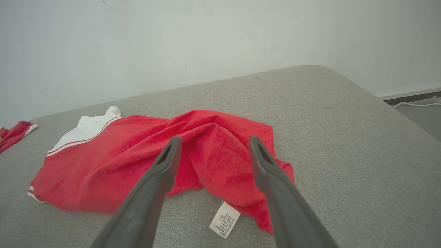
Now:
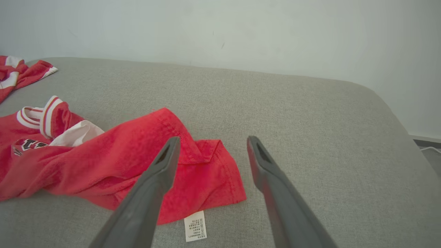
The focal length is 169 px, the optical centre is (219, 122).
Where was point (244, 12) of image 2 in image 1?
[196, 36]
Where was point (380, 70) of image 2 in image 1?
[325, 50]
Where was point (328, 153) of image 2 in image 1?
[293, 119]
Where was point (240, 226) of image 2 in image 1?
hidden
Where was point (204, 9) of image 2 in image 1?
[162, 43]
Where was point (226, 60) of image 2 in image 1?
[194, 80]
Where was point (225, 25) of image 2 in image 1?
[183, 50]
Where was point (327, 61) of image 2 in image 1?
[279, 56]
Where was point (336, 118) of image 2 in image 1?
[294, 92]
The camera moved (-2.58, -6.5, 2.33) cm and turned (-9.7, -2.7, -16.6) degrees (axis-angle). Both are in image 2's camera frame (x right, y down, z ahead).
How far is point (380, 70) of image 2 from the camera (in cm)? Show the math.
In image 1: (325, 50)
Lens distortion: too large to triangulate
Depth by eye ≈ 51.2 cm
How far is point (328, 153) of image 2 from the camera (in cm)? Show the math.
In image 1: (293, 119)
Lens distortion: small
With the camera's turn undone = (293, 119) rotated by (9.7, 2.7, 16.6) degrees = (305, 113)
Shift in y = 113 − 153 = -40 px
Pixels from centre = 113 − 122 = -9 px
Depth = (focal length × move down − pixels from centre × move ahead) ÷ shift = (169 × (-6.5) − (-9) × 2.33) ÷ (-40) = (-1098.5 − (-20.97)) ÷ (-40) = -1077.53 ÷ (-40) = 26.9 cm
